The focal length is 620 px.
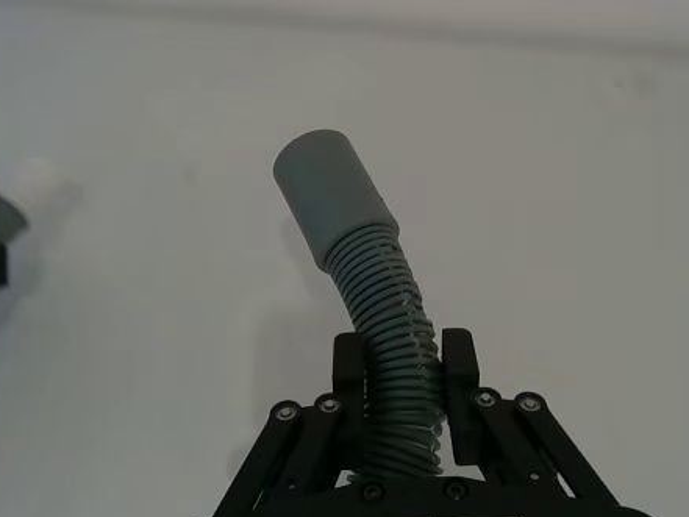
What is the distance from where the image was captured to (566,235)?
1.024 feet

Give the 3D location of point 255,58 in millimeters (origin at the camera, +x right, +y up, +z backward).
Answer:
(-58, 132, -400)

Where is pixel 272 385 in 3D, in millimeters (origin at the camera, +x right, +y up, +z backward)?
(-31, -55, -276)

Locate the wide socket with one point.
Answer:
[330,180]

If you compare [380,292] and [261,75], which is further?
[261,75]

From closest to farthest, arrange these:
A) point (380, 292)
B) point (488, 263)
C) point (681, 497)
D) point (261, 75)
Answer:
1. point (380, 292)
2. point (681, 497)
3. point (488, 263)
4. point (261, 75)

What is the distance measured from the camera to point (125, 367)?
0.284 metres

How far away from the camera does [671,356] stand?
10.66 inches

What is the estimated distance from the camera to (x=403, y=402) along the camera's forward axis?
0.159m

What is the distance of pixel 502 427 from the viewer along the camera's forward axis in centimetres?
14.3

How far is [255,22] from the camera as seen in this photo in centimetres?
42.0

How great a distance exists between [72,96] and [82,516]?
25.9 centimetres

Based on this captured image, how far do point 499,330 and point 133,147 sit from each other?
0.759 ft

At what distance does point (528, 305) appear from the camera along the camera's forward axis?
0.291m

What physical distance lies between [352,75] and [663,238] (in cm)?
20.8

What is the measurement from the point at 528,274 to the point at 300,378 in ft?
0.400

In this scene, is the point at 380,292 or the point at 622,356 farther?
the point at 622,356

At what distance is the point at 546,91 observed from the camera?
1.217ft
